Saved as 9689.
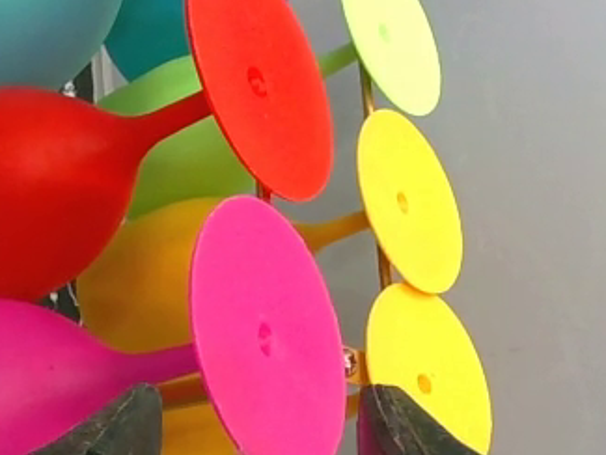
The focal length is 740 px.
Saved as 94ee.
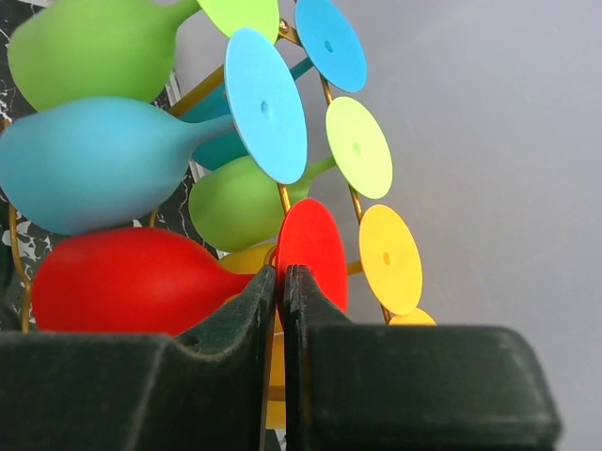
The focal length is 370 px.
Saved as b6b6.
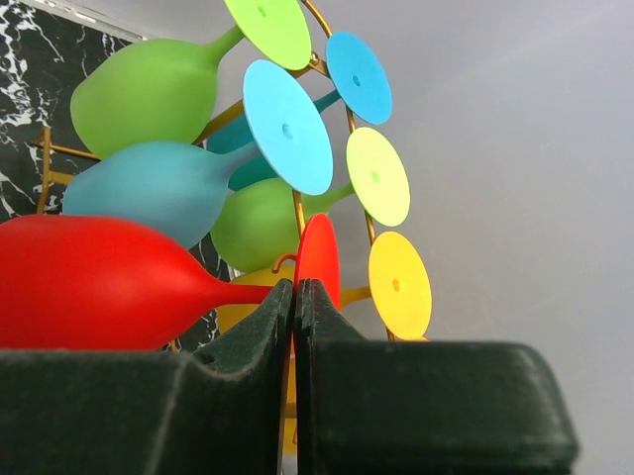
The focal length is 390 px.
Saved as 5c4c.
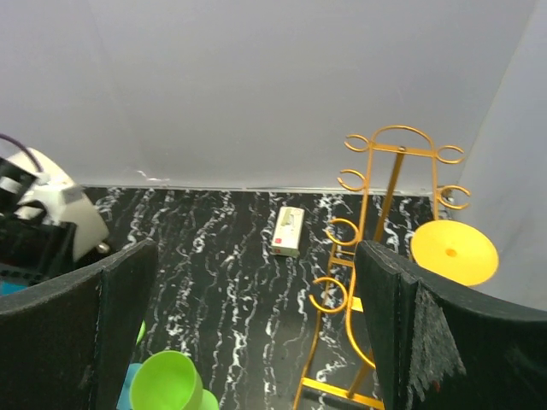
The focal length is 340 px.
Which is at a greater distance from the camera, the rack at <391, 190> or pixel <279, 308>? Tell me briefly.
Between the rack at <391, 190> and pixel <279, 308>, the one lying at greater depth is pixel <279, 308>.
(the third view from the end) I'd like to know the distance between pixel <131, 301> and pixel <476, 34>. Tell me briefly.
Between pixel <131, 301> and pixel <476, 34>, the distance is 365 millimeters.
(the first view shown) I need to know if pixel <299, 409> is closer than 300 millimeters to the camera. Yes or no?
yes
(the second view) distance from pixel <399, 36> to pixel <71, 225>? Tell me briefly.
Pixel <71, 225> lies at a distance from pixel <399, 36> of about 356 millimeters.
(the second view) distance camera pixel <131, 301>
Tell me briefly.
The camera sees pixel <131, 301> at a depth of 177 millimeters.
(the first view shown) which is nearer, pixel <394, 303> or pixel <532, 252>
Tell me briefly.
Between pixel <394, 303> and pixel <532, 252>, the one more in the foreground is pixel <394, 303>.
